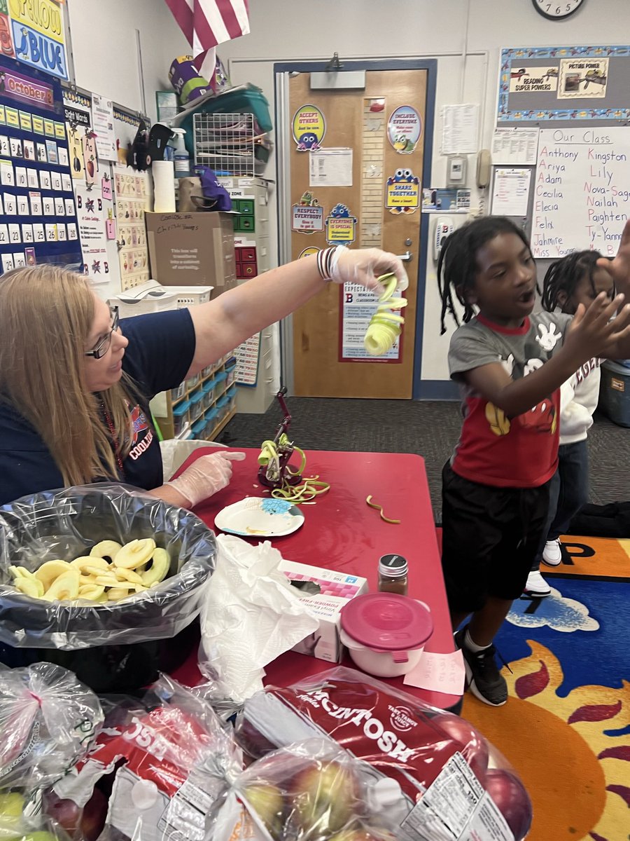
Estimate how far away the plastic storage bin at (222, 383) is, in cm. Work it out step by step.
Edge pixels: (220, 371), (220, 395)
Physical size ≈ 14.5 cm
Size in the image = 395 - 371 = 24 px
Focal length ≈ 590 px
Distance from the camera = focal length · physical size / size in the image = 590 · 14.5 / 24 = 356.5 cm
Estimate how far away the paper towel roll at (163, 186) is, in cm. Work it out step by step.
Edge pixels: (162, 160), (164, 213)
Physical size ≈ 29.2 cm
Size in the image = √((164 - 162)² + (213 - 160)²) = 53 px
Distance from the camera = focal length · physical size / size in the image = 590 · 29.2 / 53 = 325.1 cm
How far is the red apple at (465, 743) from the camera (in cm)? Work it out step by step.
Edge pixels: (439, 711), (486, 771)
Physical size ≈ 6.8 cm
Size in the image = √((486 - 439)² + (771 - 711)²) = 76 px
Distance from the camera = focal length · physical size / size in the image = 590 · 6.8 / 76 = 52.8 cm
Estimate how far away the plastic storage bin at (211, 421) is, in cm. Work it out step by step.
Edge pixels: (214, 407), (212, 440)
Physical size ≈ 19.3 cm
Size in the image = √((214 - 212)² + (440 - 407)²) = 33 px
Distance from the camera = focal length · physical size / size in the image = 590 · 19.3 / 33 = 345.1 cm
